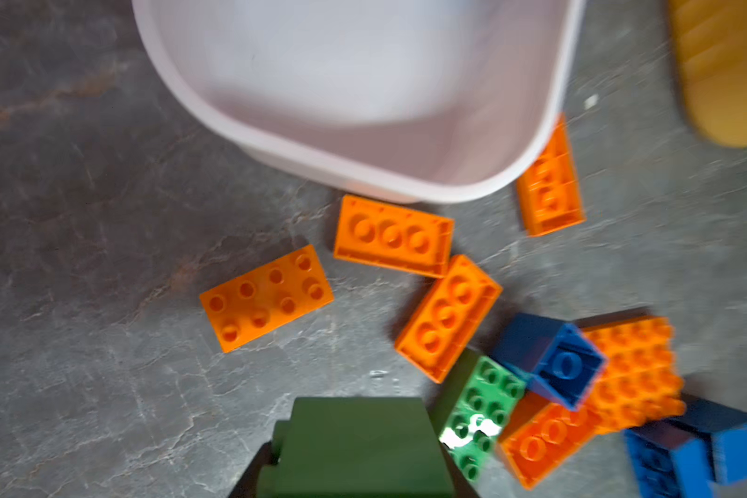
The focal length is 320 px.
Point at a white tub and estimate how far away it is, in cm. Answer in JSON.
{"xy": [366, 132], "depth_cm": 18.1}
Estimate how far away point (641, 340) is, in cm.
20.4
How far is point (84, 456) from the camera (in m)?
0.165
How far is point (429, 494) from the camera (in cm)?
6.8
